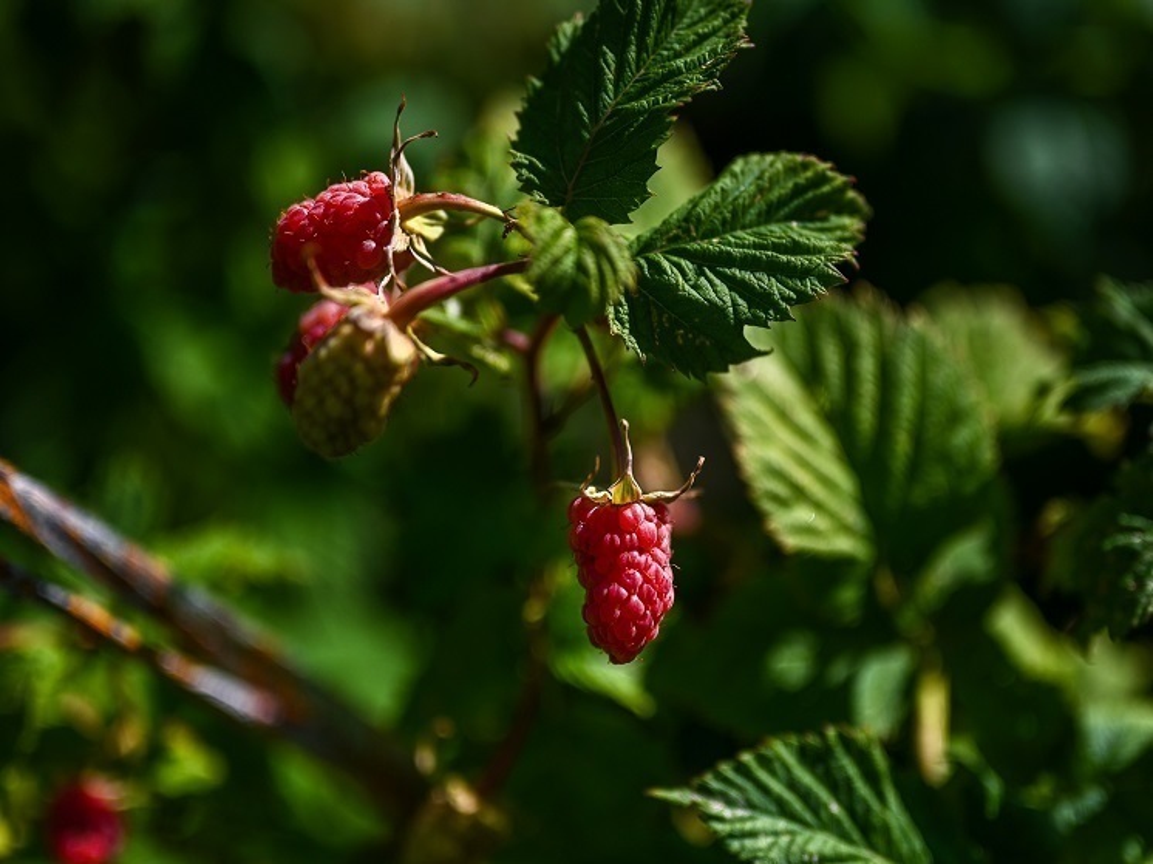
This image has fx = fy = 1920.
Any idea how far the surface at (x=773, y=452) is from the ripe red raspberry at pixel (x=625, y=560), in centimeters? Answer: About 8.6cm.
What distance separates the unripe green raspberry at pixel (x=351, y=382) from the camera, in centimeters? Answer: About 25.5cm.
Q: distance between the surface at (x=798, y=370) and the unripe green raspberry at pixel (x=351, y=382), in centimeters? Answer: About 13.2cm.
